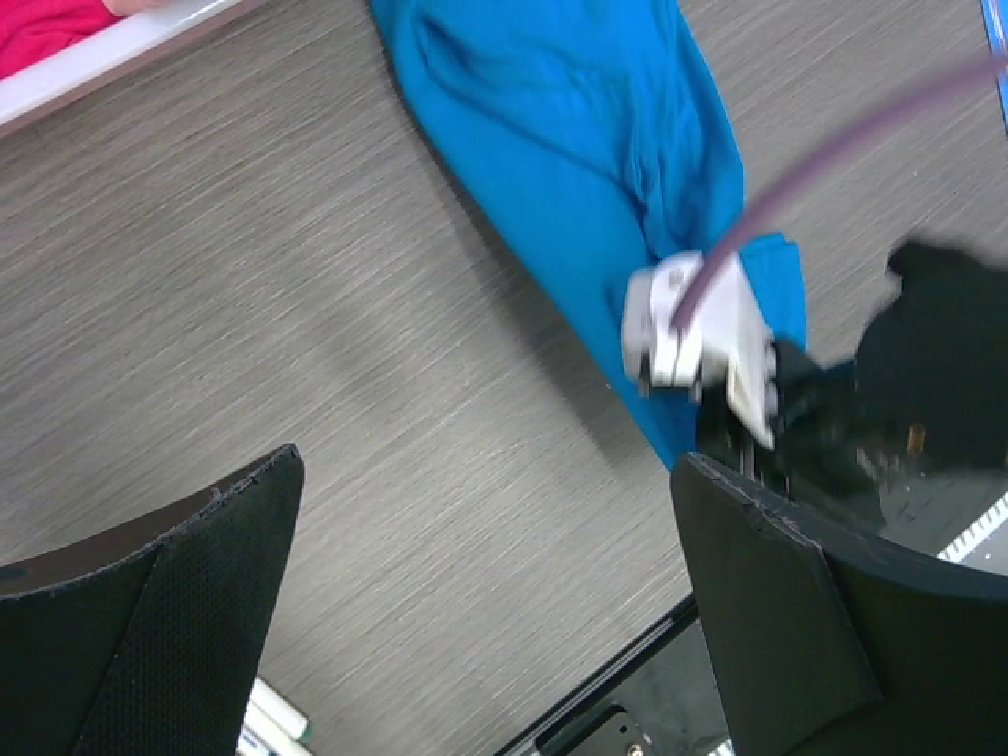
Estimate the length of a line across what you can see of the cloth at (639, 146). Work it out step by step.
Physical size ≈ 17.4 cm
Edge pixels: (507, 243), (715, 91)
Size in pixels = √((715 − 507)² + (243 − 91)²) = 258 px
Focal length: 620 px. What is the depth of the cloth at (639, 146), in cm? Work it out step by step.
Depth = focal length × physical size / size in pixels = 620 × 17.4 / 258 = 41.8 cm
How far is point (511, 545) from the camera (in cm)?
43.2
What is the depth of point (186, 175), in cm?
36.1
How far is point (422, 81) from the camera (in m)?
0.38
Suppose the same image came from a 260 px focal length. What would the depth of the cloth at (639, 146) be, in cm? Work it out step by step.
Depth = focal length × physical size / size in pixels = 260 × 17.4 / 258 = 17.5 cm
